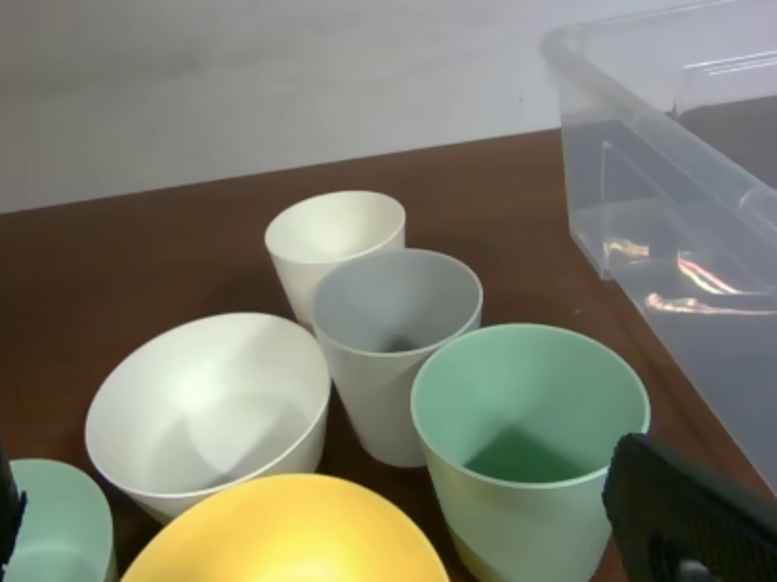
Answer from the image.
gripper line-up move for the yellow bowl at 298,533:
0.8 centimeters left / 13.5 centimeters down
forward reach from the jaw tips to the mint cup at 527,395:
13.1 centimeters
the mint cup at 527,395 side-to-side offset from the jaws:
8.6 centimeters right
gap fingertips the white bowl at 212,401:
27.3 centimeters
